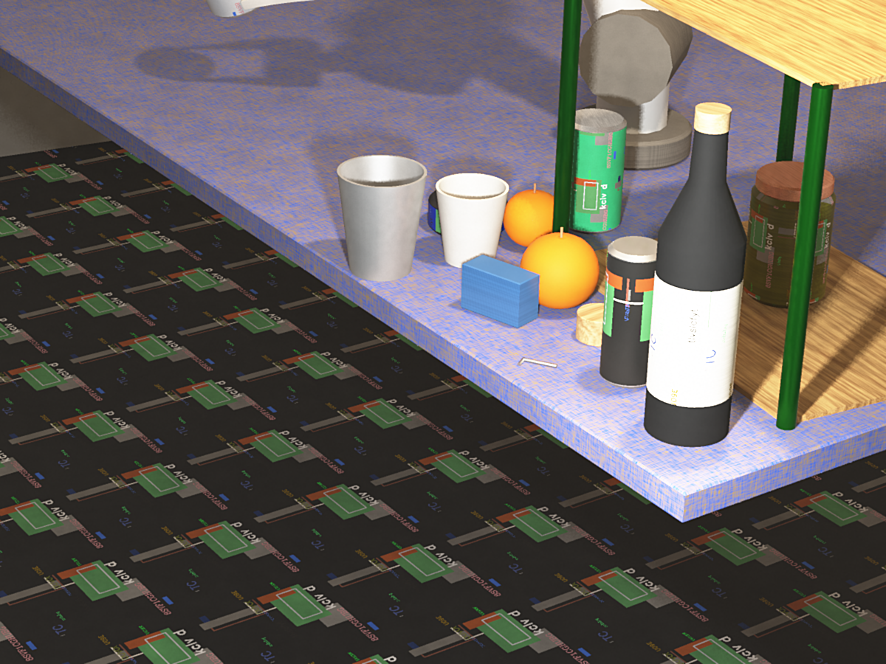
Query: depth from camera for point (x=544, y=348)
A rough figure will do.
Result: 2.1 m
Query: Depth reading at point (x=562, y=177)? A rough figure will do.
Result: 2.2 m
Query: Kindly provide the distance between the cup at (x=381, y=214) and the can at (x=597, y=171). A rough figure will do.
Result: 0.3 m
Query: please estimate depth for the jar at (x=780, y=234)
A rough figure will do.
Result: 2.1 m
